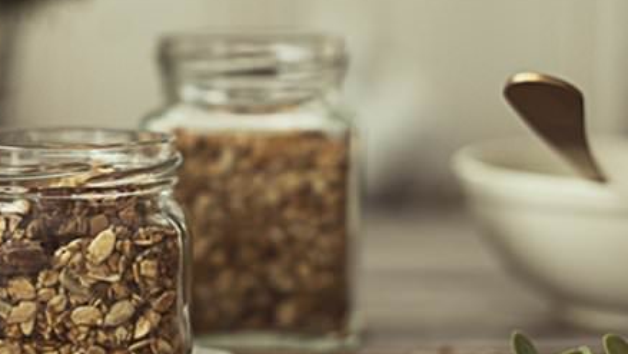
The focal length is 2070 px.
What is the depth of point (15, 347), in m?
0.607
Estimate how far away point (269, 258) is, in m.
0.714
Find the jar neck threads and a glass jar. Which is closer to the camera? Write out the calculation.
Jar neck threads: at (57, 162), depth ~ 63.3 cm
Glass jar: at (265, 185), depth ~ 71.1 cm
Comparison: 63.3 < 71.1
Closer: jar neck threads
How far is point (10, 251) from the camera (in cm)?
60.7
